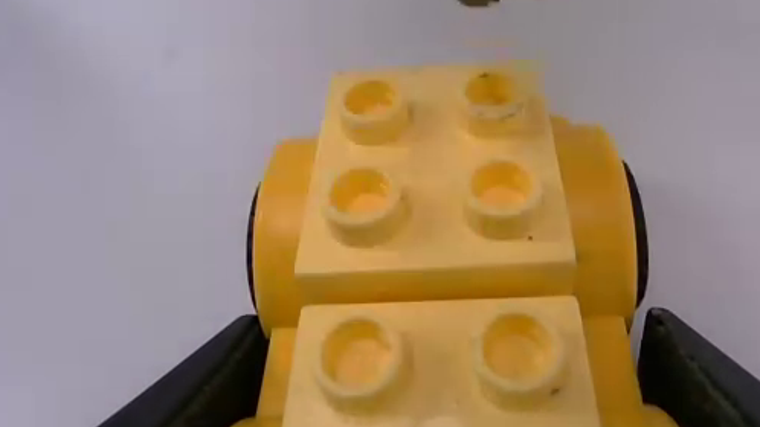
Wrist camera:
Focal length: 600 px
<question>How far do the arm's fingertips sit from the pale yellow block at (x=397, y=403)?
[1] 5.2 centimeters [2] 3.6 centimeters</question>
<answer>2</answer>
